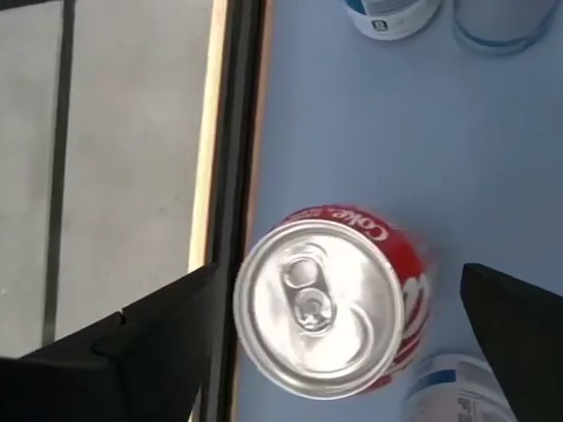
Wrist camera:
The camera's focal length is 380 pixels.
the Coke can at (327,307) above/below tool axis (wrist cam) ... 0.2 inches down
forward gap from fingertips along the approach axis to the silver can at (456,393) ... 0.9 inches
planar end effector move to the silver can at (456,393) ... 2.0 inches to the right / 2.6 inches down
distance camera to the Coke can at (327,307) ... 4.2 inches
